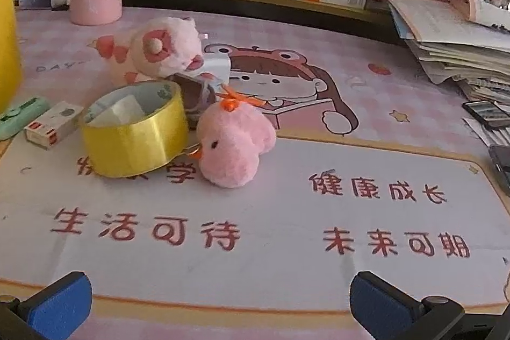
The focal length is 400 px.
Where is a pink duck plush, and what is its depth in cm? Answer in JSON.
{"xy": [234, 146], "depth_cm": 30.2}
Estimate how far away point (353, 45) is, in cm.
61.4
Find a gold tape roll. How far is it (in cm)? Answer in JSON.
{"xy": [137, 137], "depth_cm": 29.1}
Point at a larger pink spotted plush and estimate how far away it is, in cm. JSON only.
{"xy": [156, 49], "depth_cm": 32.6}
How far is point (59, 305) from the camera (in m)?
0.103
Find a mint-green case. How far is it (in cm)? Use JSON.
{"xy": [19, 117], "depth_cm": 34.8}
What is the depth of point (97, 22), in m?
0.575
